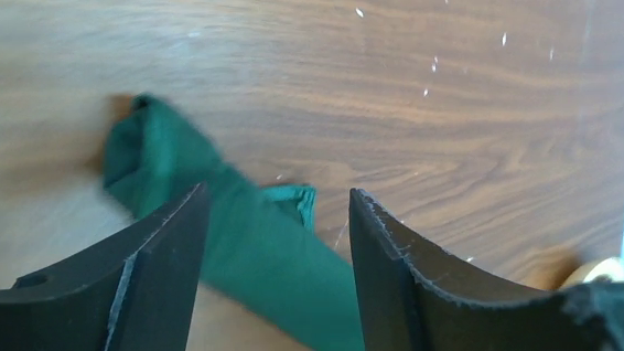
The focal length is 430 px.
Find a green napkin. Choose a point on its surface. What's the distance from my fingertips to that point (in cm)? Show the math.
Where the fingertips would meet: at (277, 196), depth ≈ 14.8 cm
Green napkin: at (266, 259), depth ≈ 22.5 cm
Ahead = object depth − fingertip depth = 22.5 − 14.8 = 7.7 cm
Right of the fingertips ≈ -1.0 cm
Down from the fingertips ≈ 4.6 cm
Straight-line distance = √(ahead² + right² + down²) = √(7.7² + (-1.0)² + 4.6²) = 9.0 cm
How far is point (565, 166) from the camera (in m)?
0.463
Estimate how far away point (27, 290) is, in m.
0.064
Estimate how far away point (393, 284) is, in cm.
8.3
